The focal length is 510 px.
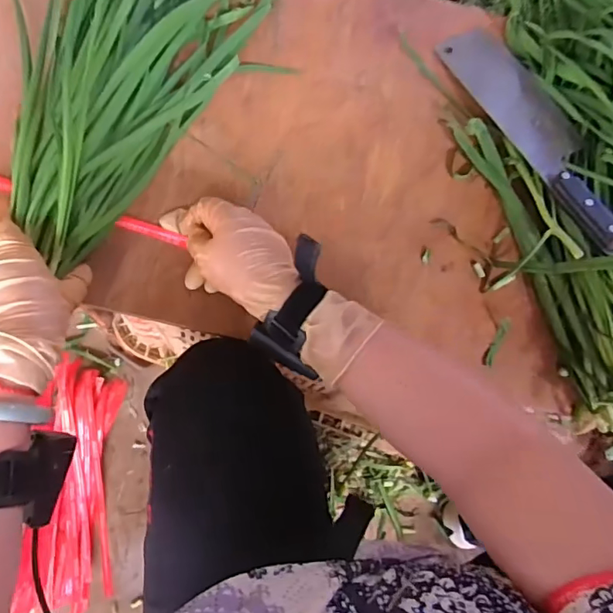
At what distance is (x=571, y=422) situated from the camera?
0.524 m

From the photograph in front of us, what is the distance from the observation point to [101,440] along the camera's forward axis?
2.493ft

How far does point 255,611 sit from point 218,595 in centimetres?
2.7

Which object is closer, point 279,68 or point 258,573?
point 258,573

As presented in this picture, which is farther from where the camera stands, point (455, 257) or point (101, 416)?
point (101, 416)

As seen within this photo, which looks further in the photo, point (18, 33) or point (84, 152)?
point (18, 33)

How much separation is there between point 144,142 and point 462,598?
0.420 metres

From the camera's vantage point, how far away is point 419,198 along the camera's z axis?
1.750ft

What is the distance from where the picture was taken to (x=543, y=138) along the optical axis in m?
0.530

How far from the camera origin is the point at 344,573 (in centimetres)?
29.3

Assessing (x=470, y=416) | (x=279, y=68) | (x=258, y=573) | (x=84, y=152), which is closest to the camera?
(x=258, y=573)

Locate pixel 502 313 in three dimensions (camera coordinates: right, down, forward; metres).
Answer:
(0.193, 0.007, 0.532)

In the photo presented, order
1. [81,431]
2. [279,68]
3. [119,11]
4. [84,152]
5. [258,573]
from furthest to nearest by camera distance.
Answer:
1. [81,431]
2. [279,68]
3. [119,11]
4. [84,152]
5. [258,573]

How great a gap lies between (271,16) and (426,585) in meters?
0.523

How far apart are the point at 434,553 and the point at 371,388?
0.196 metres

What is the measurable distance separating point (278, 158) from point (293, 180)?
27 mm

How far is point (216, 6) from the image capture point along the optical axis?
0.513 metres

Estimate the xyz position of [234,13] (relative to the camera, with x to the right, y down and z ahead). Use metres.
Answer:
(-0.074, -0.295, 0.523)

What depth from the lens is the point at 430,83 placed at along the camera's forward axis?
0.561 m

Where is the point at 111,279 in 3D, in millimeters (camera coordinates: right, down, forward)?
(-180, -24, 454)

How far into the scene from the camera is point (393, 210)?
517 millimetres

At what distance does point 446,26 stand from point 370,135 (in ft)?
0.506

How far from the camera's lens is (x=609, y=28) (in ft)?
1.815
